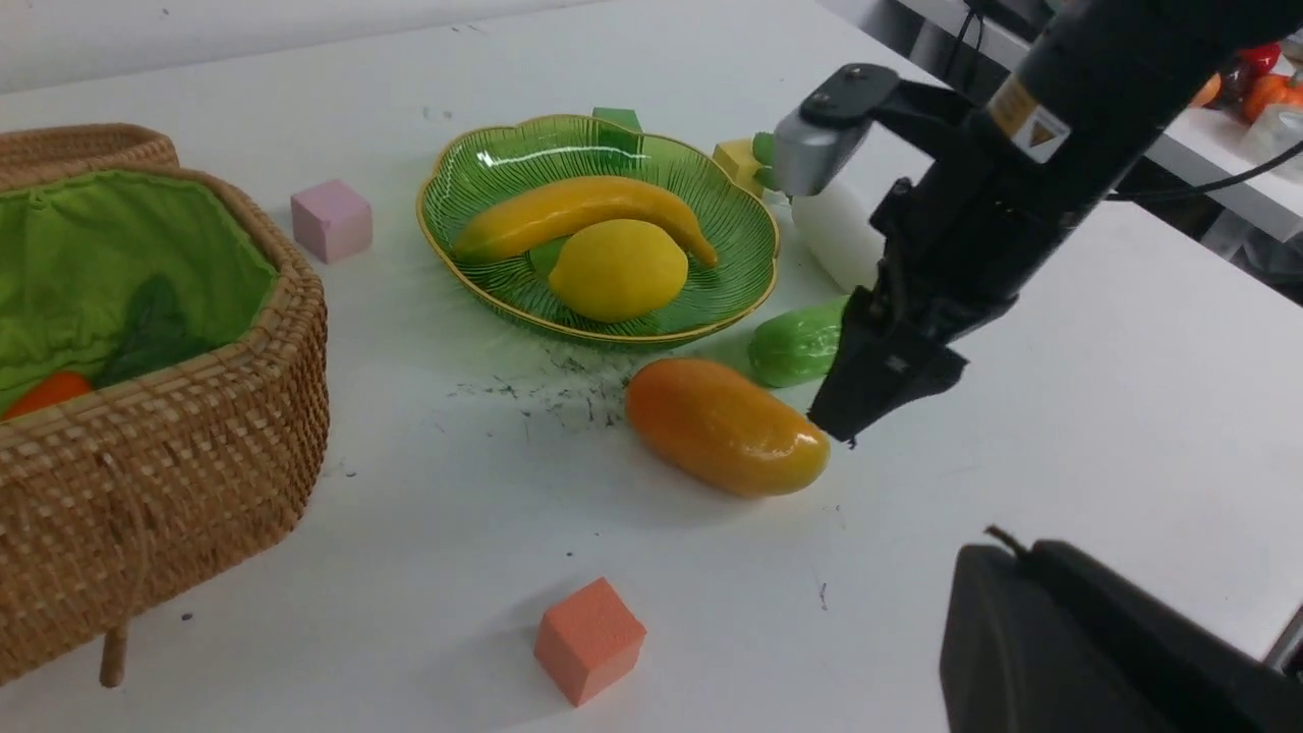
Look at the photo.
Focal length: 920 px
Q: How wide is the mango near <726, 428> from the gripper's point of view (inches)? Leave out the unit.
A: 2.4
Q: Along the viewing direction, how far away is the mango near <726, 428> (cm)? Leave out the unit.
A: 49.7
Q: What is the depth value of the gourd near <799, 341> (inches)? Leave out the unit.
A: 23.0
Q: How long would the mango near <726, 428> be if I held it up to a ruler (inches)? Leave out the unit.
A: 4.6
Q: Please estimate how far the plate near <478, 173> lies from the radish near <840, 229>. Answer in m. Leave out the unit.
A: 0.265
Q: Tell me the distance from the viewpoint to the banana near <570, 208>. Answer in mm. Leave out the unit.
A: 628
